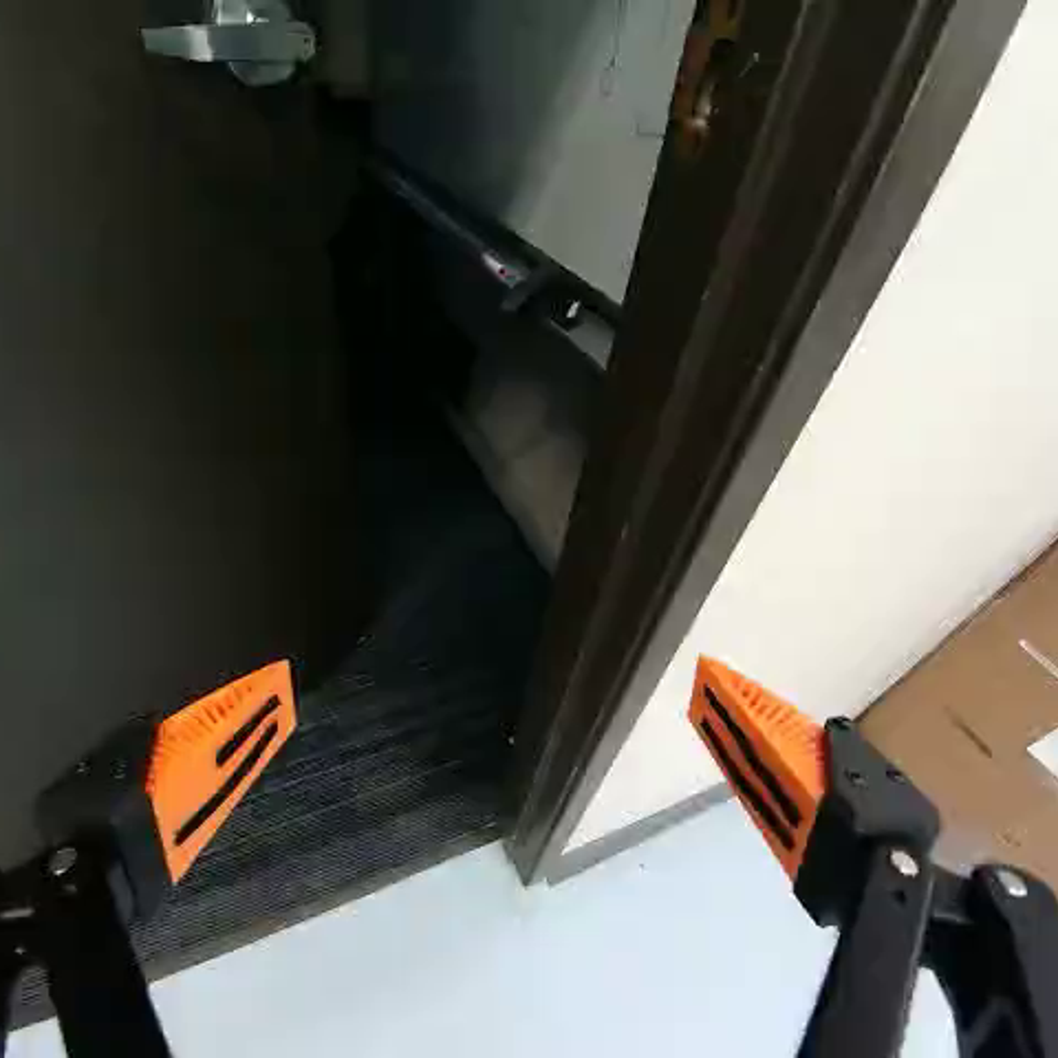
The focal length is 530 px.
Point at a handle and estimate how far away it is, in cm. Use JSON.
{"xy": [247, 38], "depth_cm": 44.1}
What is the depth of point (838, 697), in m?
0.820
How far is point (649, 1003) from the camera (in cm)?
81.2
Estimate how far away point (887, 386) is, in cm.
30.9
